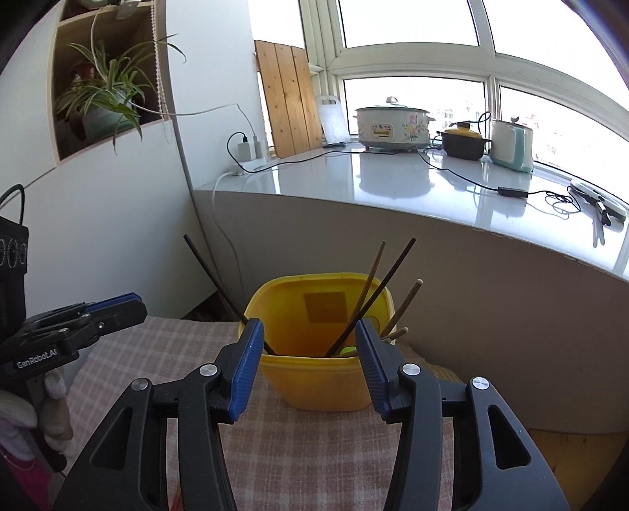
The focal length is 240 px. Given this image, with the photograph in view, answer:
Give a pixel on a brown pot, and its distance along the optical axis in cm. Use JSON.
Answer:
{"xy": [464, 144], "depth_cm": 56.3}

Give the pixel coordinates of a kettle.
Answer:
(511, 146)

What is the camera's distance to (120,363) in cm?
31.3

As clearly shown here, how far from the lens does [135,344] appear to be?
0.35 meters

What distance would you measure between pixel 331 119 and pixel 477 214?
2.717ft

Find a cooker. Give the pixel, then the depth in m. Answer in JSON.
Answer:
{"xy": [393, 124], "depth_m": 0.600}

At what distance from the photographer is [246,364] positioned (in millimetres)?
82

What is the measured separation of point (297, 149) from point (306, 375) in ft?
2.49

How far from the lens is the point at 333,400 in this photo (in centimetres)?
22.1

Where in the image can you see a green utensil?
(348, 351)

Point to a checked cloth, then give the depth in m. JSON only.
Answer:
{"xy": [299, 452], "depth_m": 0.208}

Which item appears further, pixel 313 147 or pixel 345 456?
pixel 313 147

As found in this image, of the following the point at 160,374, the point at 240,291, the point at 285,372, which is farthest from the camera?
the point at 240,291

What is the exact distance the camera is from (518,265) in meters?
0.21

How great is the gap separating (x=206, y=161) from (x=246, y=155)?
0.11 m

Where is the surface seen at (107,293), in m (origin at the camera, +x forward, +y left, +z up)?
(0.401, 0.462, -0.073)

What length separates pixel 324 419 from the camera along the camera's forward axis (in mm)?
242

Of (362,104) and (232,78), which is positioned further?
(362,104)

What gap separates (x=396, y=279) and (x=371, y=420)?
0.19 m

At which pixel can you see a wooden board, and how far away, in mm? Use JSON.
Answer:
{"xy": [289, 98], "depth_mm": 678}

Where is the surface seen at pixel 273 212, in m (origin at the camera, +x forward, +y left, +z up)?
(0.406, 0.063, 0.083)

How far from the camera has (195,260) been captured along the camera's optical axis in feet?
1.98

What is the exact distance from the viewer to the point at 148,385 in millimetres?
60
